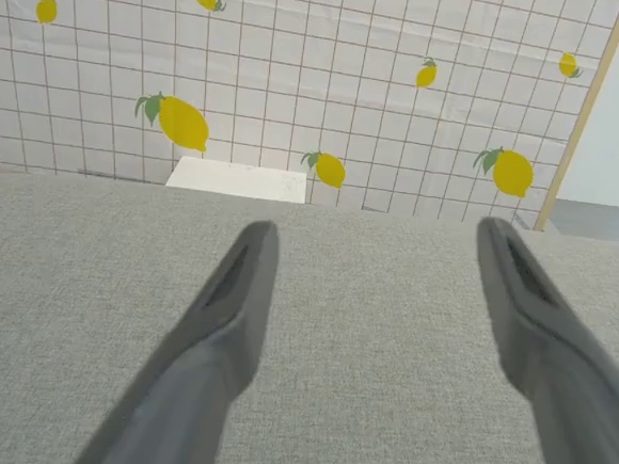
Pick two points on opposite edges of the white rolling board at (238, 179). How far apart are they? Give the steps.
Actual size: about 22.3 cm
Opposite edges: (174, 170), (306, 189)
Size in pixels = sqrt((306 - 174)^2 + (189 - 170)^2) = 133 px
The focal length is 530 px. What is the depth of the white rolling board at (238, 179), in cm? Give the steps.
Distance = focal length * actual size / size in pixels = 530 * 22.3 / 133 = 88.9 cm
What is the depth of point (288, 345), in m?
0.271
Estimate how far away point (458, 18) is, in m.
0.832
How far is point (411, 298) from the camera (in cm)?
32.7
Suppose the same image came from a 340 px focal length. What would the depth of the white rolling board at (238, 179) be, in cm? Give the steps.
Distance = focal length * actual size / size in pixels = 340 * 22.3 / 133 = 57.0 cm
